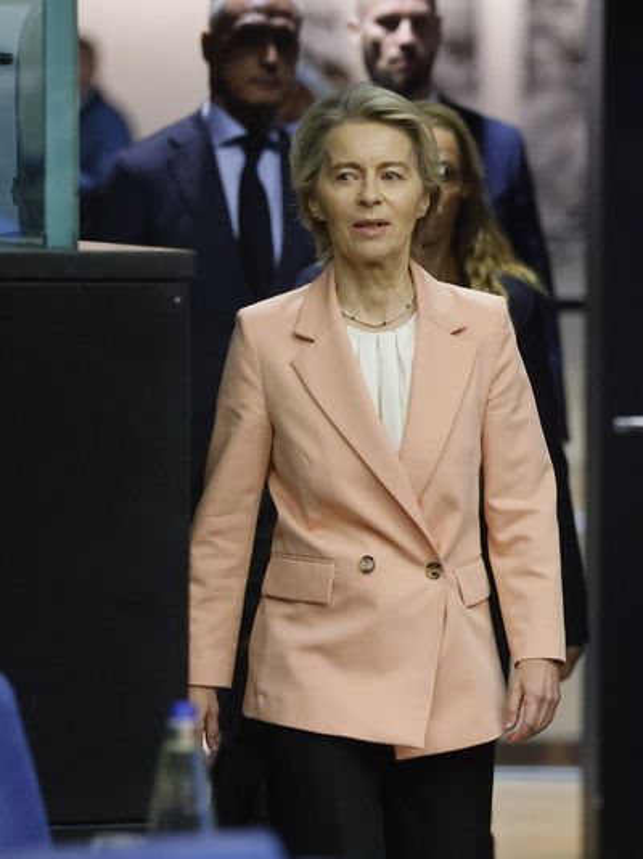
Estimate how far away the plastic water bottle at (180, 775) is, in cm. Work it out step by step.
Edge pixels: (181, 700), (180, 834)
Actual size ≈ 12.7 cm
Apparent size = √((181 - 180)² + (834 - 700)²) = 134 px
Focal length ≈ 4890 px
Distance from the camera = focal length · actual size / apparent size = 4890 · 12.7 / 134 = 463.5 cm
